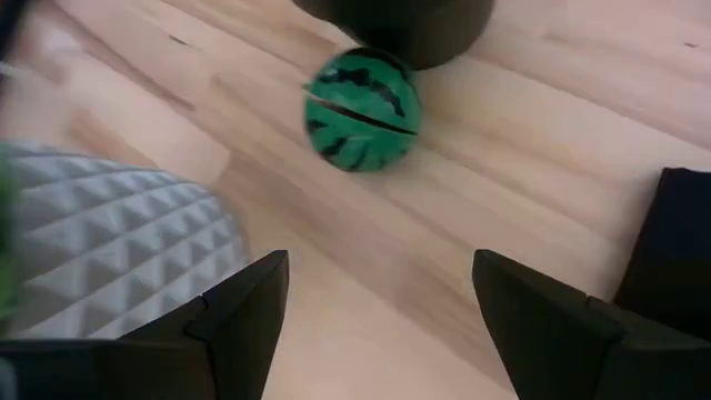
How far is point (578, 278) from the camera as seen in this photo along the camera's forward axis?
179 mm

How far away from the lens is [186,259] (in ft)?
0.620

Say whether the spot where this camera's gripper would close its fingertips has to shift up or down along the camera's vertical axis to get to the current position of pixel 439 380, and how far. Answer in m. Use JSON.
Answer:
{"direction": "down", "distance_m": 0.077}

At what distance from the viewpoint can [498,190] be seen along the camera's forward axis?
0.642 ft

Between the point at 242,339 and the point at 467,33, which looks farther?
the point at 467,33

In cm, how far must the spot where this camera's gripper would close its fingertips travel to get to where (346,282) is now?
11.2

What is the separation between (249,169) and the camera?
0.250m

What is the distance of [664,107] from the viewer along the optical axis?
0.575ft

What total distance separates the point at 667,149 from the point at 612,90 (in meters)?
0.038

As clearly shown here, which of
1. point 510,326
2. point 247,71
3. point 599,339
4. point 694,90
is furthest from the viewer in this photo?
point 247,71

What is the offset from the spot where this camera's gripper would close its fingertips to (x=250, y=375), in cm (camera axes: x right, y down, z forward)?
(-3.2, 1.8, -3.3)

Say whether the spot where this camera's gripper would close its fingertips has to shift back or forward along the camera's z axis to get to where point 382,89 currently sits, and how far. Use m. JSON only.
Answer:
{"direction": "forward", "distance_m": 0.057}

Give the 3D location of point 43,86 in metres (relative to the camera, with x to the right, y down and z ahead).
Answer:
(-0.300, -0.113, 0.345)

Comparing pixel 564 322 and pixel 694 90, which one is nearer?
pixel 564 322

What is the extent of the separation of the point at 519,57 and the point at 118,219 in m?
0.221

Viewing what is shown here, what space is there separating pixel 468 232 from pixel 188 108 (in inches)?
8.84

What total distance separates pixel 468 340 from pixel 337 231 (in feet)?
0.314

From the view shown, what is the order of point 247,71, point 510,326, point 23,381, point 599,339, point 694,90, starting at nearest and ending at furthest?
point 23,381
point 599,339
point 510,326
point 694,90
point 247,71

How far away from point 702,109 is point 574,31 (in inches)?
2.77

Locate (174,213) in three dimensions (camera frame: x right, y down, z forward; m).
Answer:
(-0.099, 0.006, 0.199)

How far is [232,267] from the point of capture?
0.221 m

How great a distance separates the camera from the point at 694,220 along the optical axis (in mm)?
151

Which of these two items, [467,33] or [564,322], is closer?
[564,322]

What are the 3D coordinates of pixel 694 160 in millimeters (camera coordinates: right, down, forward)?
(162, -20, 170)

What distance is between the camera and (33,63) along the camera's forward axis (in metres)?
0.354

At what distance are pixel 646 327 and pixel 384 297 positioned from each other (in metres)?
0.152

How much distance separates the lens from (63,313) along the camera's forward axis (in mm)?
136
